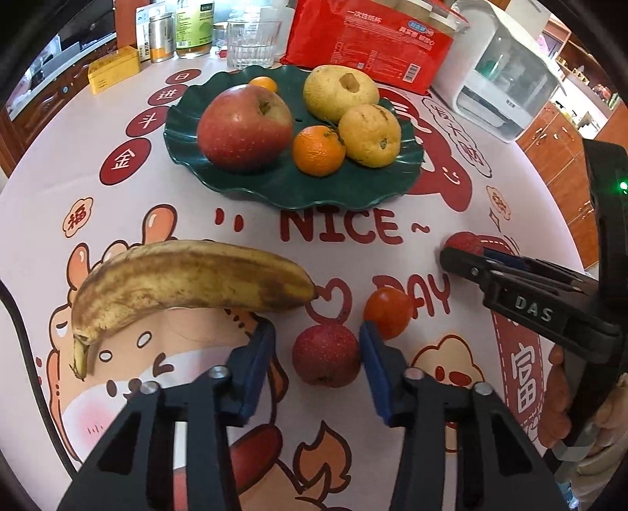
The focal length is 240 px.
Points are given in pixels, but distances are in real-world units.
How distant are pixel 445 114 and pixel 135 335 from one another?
0.54m

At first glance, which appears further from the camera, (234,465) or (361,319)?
(361,319)

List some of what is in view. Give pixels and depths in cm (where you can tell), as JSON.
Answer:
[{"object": "bottle", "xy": [194, 28]}, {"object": "red packet", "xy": [369, 43]}, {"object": "small tomato", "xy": [387, 310], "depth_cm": 12.4}, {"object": "small red fruit", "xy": [325, 353], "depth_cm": 10.2}, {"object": "white appliance", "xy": [506, 79]}, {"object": "tangerine", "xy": [318, 149], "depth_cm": 15.1}]

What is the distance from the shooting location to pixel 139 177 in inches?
5.94

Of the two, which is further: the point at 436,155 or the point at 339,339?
the point at 436,155

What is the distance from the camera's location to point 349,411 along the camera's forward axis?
11.8 cm

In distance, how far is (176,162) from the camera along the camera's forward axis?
134mm

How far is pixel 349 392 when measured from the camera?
0.402 ft

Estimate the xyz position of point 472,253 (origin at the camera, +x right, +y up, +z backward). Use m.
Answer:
(0.121, 0.010, -0.154)

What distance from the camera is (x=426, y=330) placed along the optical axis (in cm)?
14.8

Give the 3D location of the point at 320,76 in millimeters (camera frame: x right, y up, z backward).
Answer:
(7, 170, -168)

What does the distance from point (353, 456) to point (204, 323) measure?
0.11 m

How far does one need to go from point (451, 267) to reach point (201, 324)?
170mm

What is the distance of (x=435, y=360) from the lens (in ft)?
0.46

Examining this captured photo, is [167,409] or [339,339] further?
[339,339]

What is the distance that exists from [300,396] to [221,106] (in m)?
0.17

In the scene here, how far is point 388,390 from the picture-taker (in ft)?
0.23

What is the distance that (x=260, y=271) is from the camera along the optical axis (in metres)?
0.11
